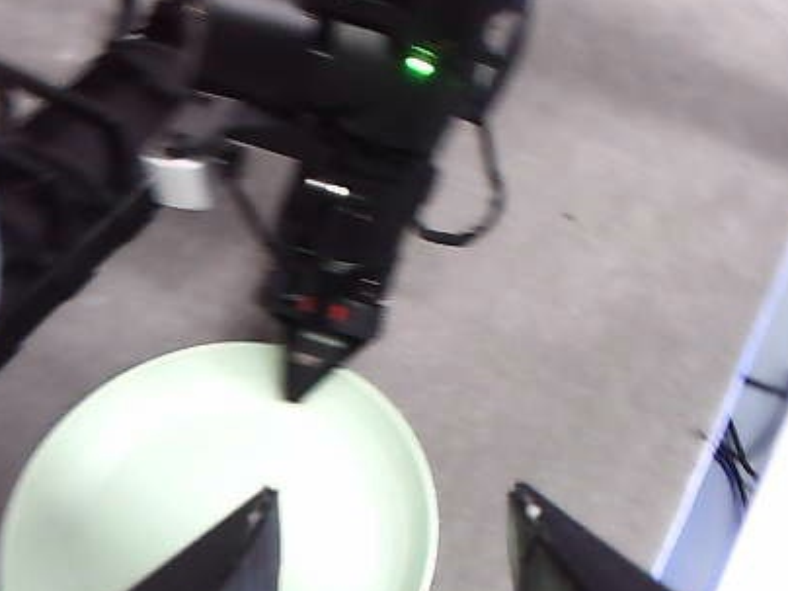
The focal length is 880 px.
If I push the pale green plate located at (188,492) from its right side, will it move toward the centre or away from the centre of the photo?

away from the centre

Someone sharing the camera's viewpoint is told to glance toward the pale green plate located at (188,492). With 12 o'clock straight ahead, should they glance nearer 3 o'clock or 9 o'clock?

9 o'clock

